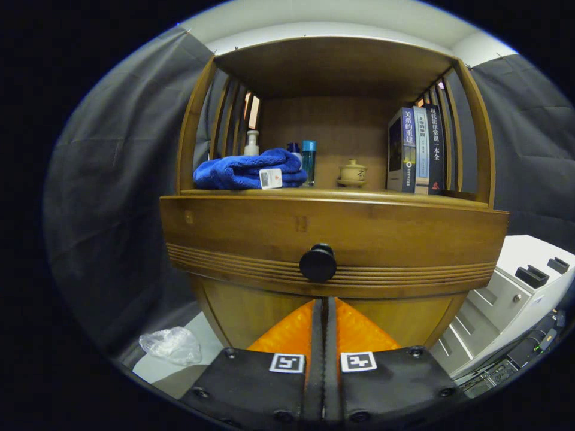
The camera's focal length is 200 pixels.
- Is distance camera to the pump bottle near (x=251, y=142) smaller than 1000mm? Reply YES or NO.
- YES
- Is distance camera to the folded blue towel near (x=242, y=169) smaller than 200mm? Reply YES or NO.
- NO
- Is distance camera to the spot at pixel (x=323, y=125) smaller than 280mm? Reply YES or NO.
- NO
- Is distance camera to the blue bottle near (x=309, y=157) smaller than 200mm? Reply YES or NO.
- NO
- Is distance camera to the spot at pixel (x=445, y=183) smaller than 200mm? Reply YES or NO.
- NO
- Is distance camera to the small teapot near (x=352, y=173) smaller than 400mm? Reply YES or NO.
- NO
